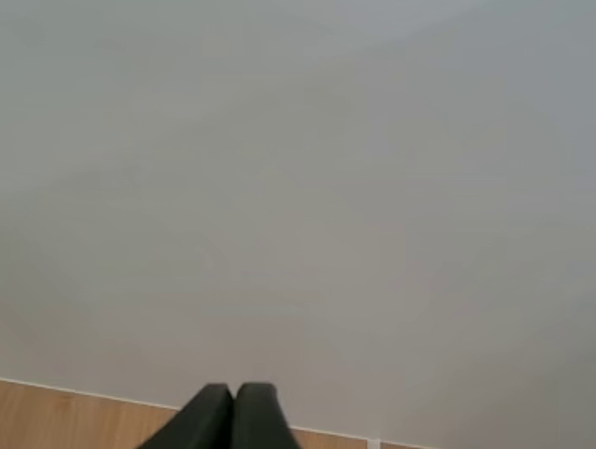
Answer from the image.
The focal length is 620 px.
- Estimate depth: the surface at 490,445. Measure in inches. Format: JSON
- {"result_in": 21.7}
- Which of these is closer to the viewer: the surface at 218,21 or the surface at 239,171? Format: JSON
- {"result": "surface at 218,21"}
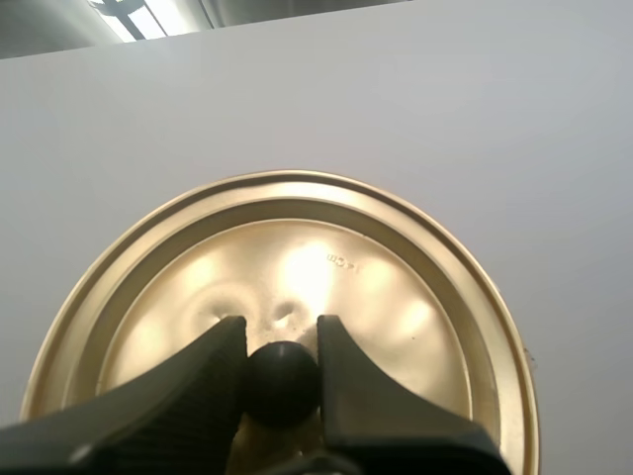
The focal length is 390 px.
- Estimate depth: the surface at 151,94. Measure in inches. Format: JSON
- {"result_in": 16.4}
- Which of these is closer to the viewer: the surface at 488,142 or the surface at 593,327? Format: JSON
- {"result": "surface at 593,327"}
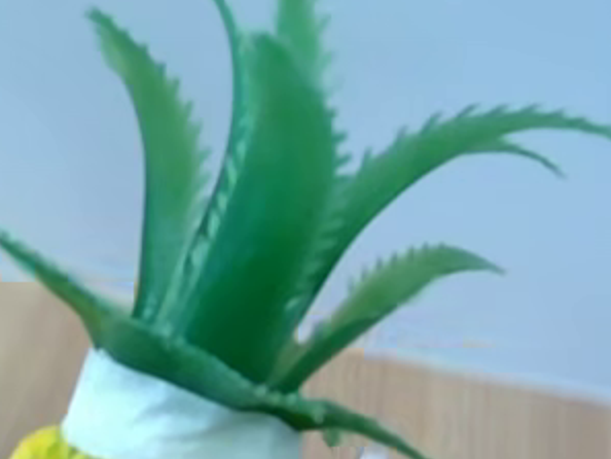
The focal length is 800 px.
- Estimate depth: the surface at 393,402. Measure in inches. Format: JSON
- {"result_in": 15.3}
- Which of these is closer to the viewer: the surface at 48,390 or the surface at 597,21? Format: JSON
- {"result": "surface at 597,21"}
